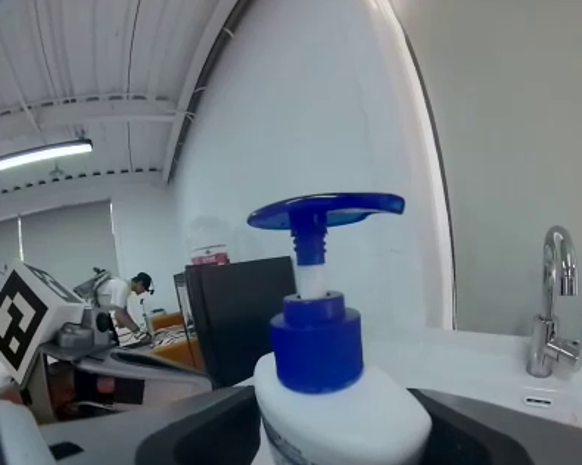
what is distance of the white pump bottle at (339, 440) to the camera It's roughly 48 mm from the lens.
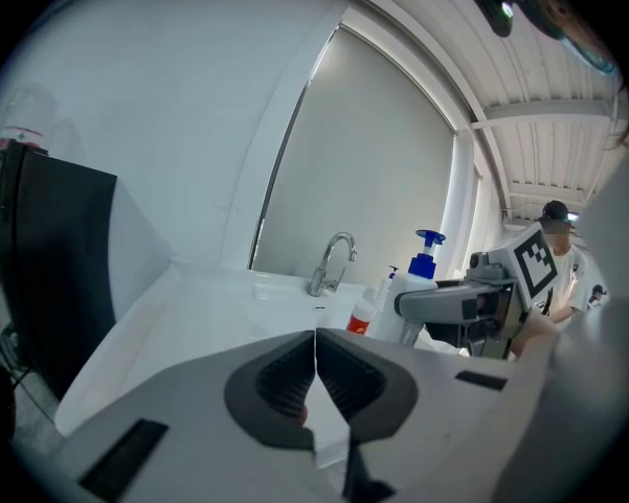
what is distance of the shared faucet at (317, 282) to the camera It's roughly 570 mm from the lens.
